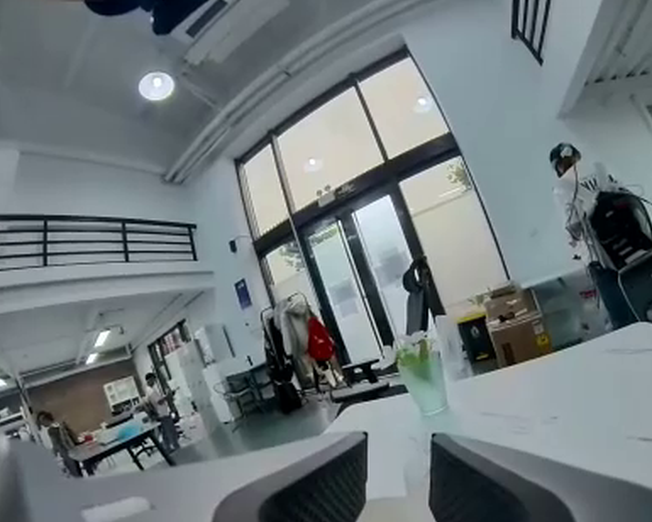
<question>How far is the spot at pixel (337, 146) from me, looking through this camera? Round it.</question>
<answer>370 cm.</answer>
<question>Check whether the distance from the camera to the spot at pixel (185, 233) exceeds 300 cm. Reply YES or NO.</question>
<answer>YES.</answer>
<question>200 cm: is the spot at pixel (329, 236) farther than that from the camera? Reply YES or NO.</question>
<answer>YES.</answer>
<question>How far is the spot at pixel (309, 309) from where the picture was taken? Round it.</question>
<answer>350 cm.</answer>
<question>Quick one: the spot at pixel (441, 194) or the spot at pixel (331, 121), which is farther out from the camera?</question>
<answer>The spot at pixel (331, 121).</answer>
